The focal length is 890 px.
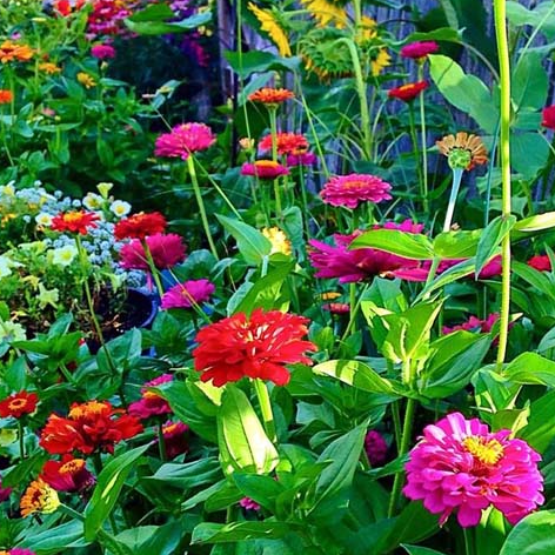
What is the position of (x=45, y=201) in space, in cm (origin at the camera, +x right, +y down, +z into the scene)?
(-74, -24, 286)

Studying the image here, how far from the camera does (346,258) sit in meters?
1.11

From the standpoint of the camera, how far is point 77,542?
1.04 metres

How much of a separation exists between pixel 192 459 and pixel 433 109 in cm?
143

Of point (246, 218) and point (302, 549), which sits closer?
point (302, 549)

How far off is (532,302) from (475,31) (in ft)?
4.49

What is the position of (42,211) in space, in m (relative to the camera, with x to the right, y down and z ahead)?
(-0.74, -0.21, 2.81)

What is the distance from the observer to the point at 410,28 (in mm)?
2992

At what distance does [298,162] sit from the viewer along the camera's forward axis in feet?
7.01

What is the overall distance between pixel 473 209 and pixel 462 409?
2.89ft

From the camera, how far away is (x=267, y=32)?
2.67 meters

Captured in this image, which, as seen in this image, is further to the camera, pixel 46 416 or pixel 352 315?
pixel 46 416

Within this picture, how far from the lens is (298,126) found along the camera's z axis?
312cm

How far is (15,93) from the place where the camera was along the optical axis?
14.2 ft

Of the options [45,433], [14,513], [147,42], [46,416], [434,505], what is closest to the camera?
[434,505]

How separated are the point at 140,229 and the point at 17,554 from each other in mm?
624

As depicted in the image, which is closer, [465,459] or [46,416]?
[465,459]

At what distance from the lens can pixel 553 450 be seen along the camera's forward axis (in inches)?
38.9

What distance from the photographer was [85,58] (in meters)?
4.61

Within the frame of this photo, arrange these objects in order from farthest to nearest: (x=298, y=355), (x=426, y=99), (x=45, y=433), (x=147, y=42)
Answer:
(x=147, y=42) → (x=426, y=99) → (x=45, y=433) → (x=298, y=355)

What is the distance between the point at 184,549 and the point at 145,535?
57mm

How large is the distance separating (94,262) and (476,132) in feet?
3.85

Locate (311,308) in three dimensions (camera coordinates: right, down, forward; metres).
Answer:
(0.06, 0.05, 1.50)
